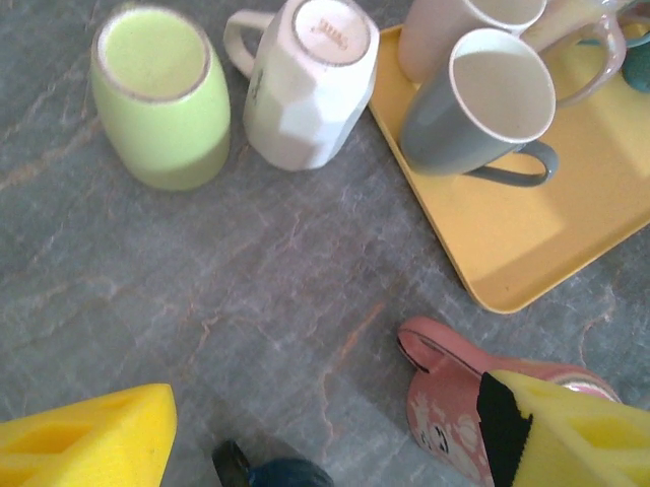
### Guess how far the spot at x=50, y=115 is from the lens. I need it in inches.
11.1 inches

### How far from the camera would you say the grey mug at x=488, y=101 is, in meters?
0.284 meters

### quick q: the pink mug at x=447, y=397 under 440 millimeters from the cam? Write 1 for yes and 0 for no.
1

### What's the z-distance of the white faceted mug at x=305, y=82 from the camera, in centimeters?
22.3 centimeters

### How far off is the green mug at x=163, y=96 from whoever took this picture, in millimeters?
201 millimeters

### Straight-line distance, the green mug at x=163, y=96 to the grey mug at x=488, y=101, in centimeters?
21.8 centimeters

